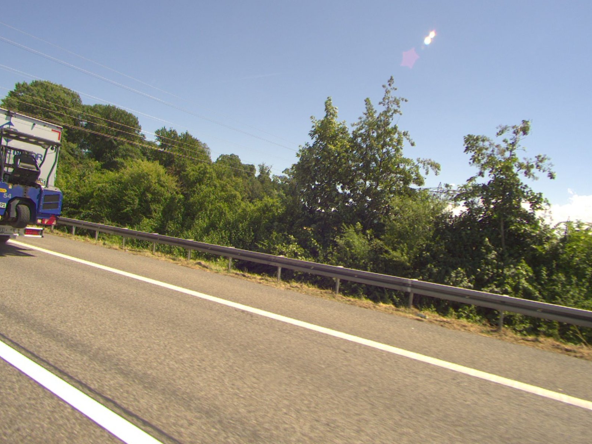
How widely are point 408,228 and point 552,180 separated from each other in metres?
4.15

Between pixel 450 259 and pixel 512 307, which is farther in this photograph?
pixel 450 259

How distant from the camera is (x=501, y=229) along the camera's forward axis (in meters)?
10.6

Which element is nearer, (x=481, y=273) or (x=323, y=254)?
(x=481, y=273)

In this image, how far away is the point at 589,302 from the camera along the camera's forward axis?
8719mm

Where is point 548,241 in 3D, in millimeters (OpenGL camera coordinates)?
(6973, -515, -9965)

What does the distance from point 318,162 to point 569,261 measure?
328 inches

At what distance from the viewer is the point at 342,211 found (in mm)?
13114

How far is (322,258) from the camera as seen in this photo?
13573mm

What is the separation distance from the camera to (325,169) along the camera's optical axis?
13.7m

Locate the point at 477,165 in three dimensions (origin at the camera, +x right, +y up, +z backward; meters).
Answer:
(5.36, 1.61, -10.74)

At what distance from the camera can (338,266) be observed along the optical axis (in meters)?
11.6

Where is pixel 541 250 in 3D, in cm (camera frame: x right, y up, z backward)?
(671, -75, -987)

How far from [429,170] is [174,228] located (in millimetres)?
11756

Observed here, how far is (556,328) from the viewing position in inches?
344

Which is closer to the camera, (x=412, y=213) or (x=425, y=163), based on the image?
(x=412, y=213)

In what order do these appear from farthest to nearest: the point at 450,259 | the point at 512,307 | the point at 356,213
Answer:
the point at 356,213 → the point at 450,259 → the point at 512,307

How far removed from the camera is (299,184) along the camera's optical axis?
1444 centimetres

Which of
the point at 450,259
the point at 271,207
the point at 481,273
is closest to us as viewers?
the point at 481,273

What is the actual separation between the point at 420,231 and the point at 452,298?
3418 mm

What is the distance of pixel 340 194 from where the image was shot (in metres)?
13.4

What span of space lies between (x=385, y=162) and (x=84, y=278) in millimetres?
10225

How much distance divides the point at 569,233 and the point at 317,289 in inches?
283
